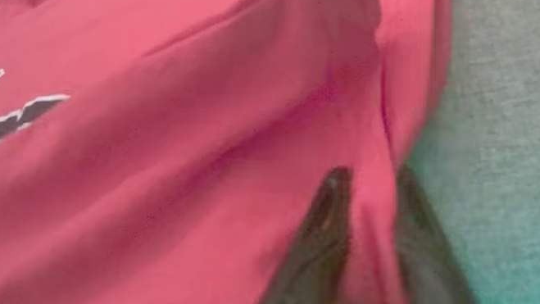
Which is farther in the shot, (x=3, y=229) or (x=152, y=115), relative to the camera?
(x=3, y=229)

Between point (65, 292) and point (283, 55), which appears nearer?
point (283, 55)

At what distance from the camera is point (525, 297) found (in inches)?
2.88

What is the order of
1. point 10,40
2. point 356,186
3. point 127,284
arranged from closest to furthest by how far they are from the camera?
point 356,186 → point 127,284 → point 10,40

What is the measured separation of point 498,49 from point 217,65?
0.244ft

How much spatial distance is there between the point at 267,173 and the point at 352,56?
37mm

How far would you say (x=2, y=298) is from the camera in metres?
0.124

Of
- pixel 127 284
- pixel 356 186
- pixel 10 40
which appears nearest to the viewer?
pixel 356 186

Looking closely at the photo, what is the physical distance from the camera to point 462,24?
4.34 inches

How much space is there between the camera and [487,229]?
0.269ft

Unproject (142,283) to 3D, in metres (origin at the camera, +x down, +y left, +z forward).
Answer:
(0.033, 0.031, 0.112)

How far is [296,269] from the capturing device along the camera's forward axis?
0.073 metres

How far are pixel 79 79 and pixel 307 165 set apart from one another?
0.415 ft

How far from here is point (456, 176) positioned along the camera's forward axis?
9.1 centimetres

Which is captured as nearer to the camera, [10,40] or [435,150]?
[435,150]

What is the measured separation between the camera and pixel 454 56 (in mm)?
107

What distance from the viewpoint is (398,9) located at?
11.2 cm

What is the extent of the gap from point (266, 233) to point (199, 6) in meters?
0.113

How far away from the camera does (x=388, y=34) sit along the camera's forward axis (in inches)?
4.29

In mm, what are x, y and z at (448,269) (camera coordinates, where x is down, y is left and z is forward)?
(21, -31, 66)

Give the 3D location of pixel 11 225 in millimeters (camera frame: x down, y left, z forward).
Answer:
(21, 72, 133)
